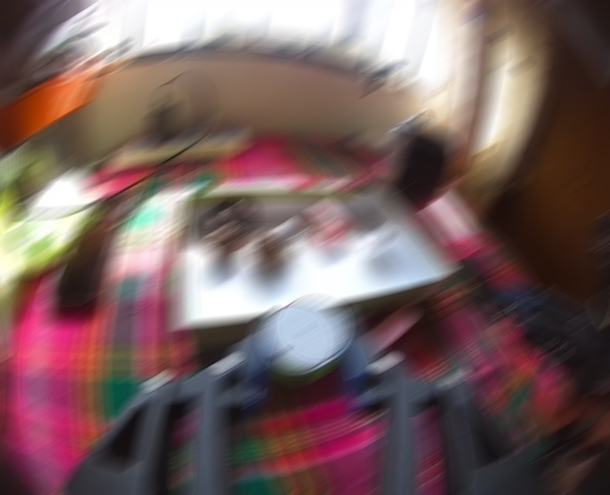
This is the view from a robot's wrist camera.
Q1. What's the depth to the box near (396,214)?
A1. ~271 mm

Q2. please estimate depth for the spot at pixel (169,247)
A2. ~203 mm

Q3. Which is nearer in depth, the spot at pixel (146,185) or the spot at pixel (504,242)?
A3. The spot at pixel (146,185)

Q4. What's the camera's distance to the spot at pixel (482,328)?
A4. ~206 mm

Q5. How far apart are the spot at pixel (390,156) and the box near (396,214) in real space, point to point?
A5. ~107 mm

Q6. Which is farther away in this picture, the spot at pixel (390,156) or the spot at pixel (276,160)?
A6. The spot at pixel (276,160)

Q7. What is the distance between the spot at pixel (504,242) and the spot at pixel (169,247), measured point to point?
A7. ~1155 mm

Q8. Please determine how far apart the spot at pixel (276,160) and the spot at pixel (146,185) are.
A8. ~225 mm

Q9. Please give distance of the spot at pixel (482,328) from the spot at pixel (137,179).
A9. ~517 mm

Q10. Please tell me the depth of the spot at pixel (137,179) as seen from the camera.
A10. ~284 mm

